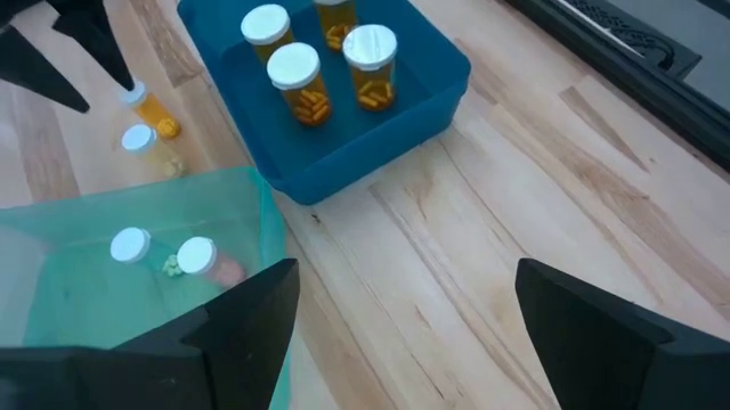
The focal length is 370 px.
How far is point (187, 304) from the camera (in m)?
0.31
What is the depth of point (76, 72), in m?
0.46
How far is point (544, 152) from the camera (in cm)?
32.8
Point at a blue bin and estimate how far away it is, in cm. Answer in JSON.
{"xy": [429, 75], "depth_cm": 35.1}
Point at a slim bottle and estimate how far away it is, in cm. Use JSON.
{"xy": [143, 144], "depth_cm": 31.0}
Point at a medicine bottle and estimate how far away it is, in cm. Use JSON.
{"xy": [292, 67], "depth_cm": 31.1}
